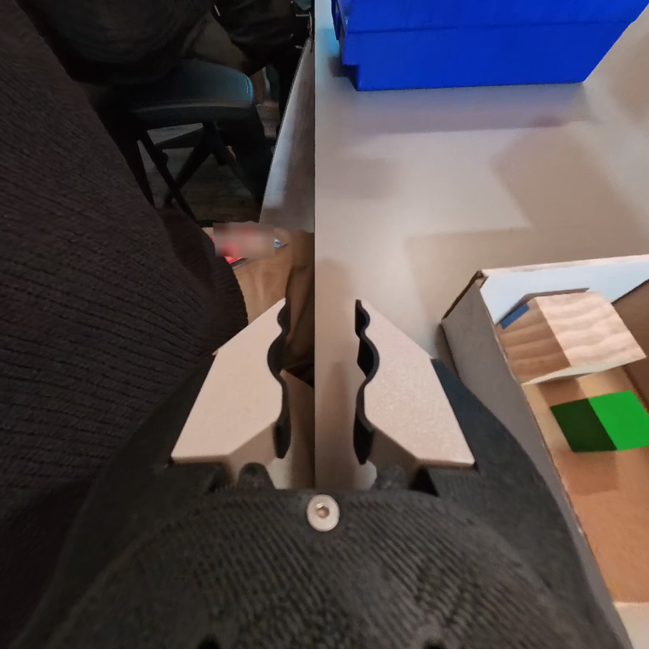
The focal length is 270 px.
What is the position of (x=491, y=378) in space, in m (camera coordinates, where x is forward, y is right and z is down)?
(0.131, 0.080, 0.026)

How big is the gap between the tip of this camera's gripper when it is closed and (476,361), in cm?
8.7

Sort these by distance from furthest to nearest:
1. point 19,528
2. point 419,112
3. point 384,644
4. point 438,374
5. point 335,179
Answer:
point 419,112 → point 335,179 → point 19,528 → point 438,374 → point 384,644

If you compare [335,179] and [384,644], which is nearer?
[384,644]

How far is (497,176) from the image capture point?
248mm

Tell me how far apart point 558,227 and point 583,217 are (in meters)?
0.03

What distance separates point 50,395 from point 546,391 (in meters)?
0.26

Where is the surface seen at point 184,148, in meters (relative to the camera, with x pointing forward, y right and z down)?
(1.420, -0.729, -0.917)

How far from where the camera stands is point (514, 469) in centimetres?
6.1

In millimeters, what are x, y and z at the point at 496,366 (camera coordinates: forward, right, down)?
(125, 79, 19)

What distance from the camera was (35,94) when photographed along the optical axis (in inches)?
5.22

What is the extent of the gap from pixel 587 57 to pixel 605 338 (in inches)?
14.30

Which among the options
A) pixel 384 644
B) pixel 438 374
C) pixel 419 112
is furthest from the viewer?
pixel 419 112

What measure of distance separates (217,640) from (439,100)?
42.0 cm

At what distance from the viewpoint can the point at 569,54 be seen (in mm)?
287

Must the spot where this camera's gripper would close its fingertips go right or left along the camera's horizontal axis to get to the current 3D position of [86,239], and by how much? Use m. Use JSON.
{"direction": "left", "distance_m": 0.121}

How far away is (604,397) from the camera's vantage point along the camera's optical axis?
0.13 m

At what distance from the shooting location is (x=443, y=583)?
0.04 metres

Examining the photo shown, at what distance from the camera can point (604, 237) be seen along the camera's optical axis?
216 mm

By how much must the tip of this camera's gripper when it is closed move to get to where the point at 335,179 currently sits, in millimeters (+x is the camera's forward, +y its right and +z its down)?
(95, 10, -117)

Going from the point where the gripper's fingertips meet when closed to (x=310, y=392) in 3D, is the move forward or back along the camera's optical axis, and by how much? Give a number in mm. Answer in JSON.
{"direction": "forward", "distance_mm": 27}

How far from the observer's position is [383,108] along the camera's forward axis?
0.30m

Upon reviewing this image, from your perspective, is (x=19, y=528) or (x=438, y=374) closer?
(x=438, y=374)

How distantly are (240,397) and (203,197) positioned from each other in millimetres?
1433

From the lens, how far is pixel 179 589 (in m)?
0.04

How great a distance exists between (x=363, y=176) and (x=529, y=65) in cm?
23.9
